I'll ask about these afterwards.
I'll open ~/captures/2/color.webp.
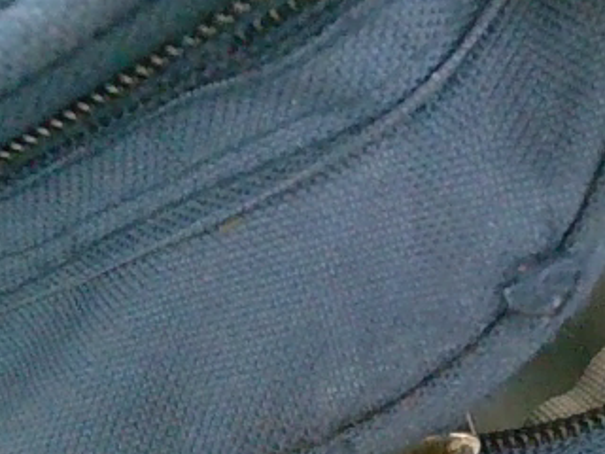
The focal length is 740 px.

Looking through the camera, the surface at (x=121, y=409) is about 94 millimeters away.
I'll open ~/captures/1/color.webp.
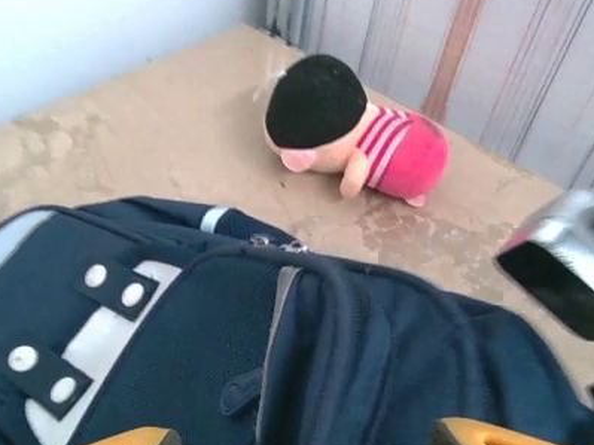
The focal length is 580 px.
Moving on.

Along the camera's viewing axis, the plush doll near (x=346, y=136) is 536 millimeters out.
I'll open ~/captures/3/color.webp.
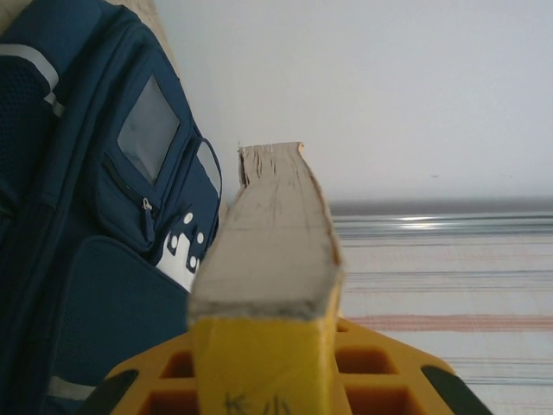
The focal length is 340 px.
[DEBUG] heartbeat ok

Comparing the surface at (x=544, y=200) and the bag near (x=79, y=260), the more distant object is the surface at (x=544, y=200).
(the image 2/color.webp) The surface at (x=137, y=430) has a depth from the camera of 94 millimeters.
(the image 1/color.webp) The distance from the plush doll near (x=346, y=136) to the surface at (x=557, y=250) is 383 millimeters.
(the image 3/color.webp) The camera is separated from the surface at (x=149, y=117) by 304 millimeters.
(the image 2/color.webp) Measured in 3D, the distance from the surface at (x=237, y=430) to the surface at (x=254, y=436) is 2 millimeters.
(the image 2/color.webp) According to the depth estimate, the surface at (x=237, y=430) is 91 millimeters from the camera.
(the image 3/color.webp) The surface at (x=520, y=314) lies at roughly 731 millimeters from the camera.
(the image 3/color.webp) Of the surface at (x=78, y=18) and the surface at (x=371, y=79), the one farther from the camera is the surface at (x=371, y=79).
